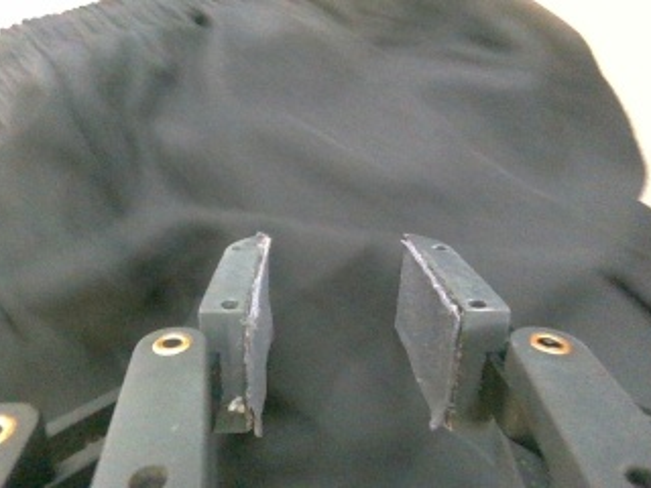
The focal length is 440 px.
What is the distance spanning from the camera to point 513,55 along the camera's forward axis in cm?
26.9

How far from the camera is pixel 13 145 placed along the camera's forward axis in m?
0.169

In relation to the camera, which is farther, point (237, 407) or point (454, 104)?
point (454, 104)

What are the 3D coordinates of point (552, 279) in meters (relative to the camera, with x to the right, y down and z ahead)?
(0.106, 0.017, 0.215)

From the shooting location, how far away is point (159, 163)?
0.188m

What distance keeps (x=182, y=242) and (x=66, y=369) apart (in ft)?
0.200

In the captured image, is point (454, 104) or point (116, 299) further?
point (454, 104)

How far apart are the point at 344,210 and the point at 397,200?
0.028 m

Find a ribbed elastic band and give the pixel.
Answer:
(33,51)

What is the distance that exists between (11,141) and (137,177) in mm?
51

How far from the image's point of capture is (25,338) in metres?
0.142

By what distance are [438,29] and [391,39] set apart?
0.033 metres

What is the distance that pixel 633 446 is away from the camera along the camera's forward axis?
52mm

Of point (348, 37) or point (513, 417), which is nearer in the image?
point (513, 417)

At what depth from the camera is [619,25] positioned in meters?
0.353

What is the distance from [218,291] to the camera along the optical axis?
8.1 centimetres

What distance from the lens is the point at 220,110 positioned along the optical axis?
0.208m

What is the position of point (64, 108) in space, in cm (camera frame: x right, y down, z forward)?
(-11.1, -5.7, 17.9)
